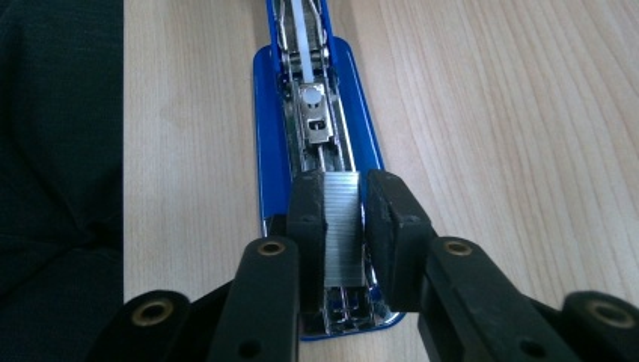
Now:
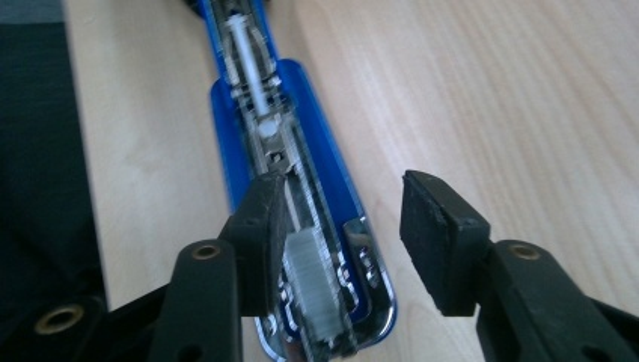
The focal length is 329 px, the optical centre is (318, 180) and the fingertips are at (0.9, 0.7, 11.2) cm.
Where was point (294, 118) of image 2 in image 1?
[336, 94]
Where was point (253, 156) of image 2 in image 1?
[292, 123]
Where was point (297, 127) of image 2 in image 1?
[338, 103]
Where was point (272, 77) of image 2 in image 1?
[321, 48]
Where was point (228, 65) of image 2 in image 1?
[281, 30]
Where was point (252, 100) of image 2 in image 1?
[299, 67]
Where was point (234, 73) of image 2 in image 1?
[285, 39]
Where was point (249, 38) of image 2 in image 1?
[304, 8]
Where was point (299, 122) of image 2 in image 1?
[340, 100]
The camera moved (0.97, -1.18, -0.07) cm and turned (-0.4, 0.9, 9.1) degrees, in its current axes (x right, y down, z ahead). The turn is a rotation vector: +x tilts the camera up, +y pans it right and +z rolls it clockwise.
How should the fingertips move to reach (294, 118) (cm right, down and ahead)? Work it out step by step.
In image 1: (336, 94)
Lens distortion: small
Without the rotation = (336, 94) rotated by (0.4, -0.9, -9.1) degrees = (317, 90)
Shift in y = 90 - 118 = -28 px
Pixels from centre = 90 - 180 = -90 px
Depth = (focal length × move down - pixels from centre × move ahead) / shift = (329 × (-1.18) - (-90) × (-0.07)) / (-28) = (-388.22 - 6.3) / (-28) = -394.52 / (-28) = 14.1 cm
Right of the camera = (x - centre x) × depth / focal length = (294 - 318) × 14.1 / 329 = -1.0 cm
Down from the camera = (y - centre y) × depth / focal length = (118 - 180) × 14.1 / 329 = -2.7 cm
Offset = (right, down, depth) - fingertips = (-1.0, -2.7, 14.1) - (0.9, 0.7, 11.2) = (-1.9, -3.4, 2.9) cm
If I closed now, would that point be between the fingertips? no
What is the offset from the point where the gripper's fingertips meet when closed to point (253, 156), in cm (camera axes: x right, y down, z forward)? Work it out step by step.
In image 1: (292, 123)
Lens distortion: small
Without the rotation = (292, 123) rotated by (0.4, -0.9, -9.1) degrees = (278, 126)
Shift in y = 126 - 156 = -30 px
Pixels from centre = 126 - 180 = -54 px
Depth = (focal length × move down - pixels from centre × move ahead) / shift = (329 × (-1.18) - (-54) × (-0.07)) / (-30) = (-388.22 - 3.78) / (-30) = -392 / (-30) = 13.1 cm
Right of the camera = (x - centre x) × depth / focal length = (253 - 318) × 13.1 / 329 = -2.6 cm
Down from the camera = (y - centre y) × depth / focal length = (156 - 180) × 13.1 / 329 = -1.0 cm
Offset = (right, down, depth) - fingertips = (-2.6, -1.0, 13.1) - (0.9, 0.7, 11.2) = (-3.5, -1.7, 1.9) cm
If I closed now, would that point be between the fingertips? no
